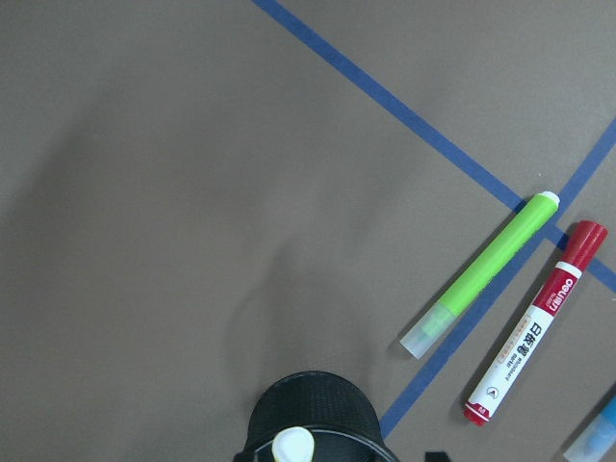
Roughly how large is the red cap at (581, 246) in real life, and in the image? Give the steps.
Real size ≈ 3.1 cm
Endpoints: (572, 264), (596, 222)
Apparent size = √((596 − 572)² + (264 − 222)²) = 48 px
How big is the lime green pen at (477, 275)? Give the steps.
Real size ≈ 13.3 cm
Endpoints: (409, 350), (554, 193)
Apparent size = √((554 − 409)² + (350 − 193)²) = 214 px
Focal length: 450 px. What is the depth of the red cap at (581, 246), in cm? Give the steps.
Distance from the camera = focal length × real size / apparent size = 450 × 3.1 / 48 = 29.1 cm
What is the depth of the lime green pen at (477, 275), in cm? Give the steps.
Distance from the camera = focal length × real size / apparent size = 450 × 13.3 / 214 = 28.0 cm
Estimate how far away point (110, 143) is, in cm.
28.6
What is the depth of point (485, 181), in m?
0.288
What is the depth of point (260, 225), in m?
0.285
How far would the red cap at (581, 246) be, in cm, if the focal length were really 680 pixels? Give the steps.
Distance from the camera = focal length × real size / apparent size = 680 × 3.1 / 48 = 43.9 cm
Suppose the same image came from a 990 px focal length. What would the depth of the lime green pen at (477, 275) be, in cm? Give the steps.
Distance from the camera = focal length × real size / apparent size = 990 × 13.3 / 214 = 61.5 cm
